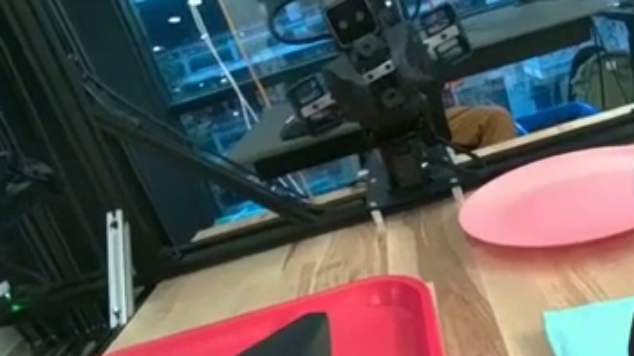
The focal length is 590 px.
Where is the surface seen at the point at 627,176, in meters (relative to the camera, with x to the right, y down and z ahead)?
(0.344, -0.004, 0.603)

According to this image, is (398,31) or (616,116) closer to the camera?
(398,31)

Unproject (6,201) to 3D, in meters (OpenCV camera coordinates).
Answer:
(-0.451, 0.039, 0.961)

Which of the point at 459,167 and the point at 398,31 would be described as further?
the point at 459,167

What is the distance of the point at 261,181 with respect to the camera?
803 mm

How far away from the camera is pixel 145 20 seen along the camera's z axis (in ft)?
12.258

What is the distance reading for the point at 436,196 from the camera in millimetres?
738

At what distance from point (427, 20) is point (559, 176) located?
0.828 feet

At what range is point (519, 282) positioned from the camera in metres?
0.479

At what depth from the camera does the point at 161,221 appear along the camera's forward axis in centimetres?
84.2

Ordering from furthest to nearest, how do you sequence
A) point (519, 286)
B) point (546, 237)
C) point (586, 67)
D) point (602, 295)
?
point (586, 67), point (546, 237), point (519, 286), point (602, 295)

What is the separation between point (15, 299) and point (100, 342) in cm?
24.8

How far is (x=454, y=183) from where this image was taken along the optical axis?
730 mm

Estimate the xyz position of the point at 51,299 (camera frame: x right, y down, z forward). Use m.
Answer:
(-0.355, 0.168, 0.862)

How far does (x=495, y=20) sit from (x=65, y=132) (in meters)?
0.912

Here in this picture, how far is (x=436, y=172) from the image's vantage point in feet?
2.500

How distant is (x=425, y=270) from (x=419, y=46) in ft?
0.710

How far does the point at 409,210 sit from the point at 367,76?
21.7cm

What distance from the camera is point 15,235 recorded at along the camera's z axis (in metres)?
0.950

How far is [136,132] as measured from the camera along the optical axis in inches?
30.90

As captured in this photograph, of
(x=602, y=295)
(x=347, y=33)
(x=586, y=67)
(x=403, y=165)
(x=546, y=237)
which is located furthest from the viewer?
(x=586, y=67)

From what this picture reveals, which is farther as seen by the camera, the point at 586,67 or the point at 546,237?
the point at 586,67

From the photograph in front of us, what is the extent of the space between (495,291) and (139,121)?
0.520 meters
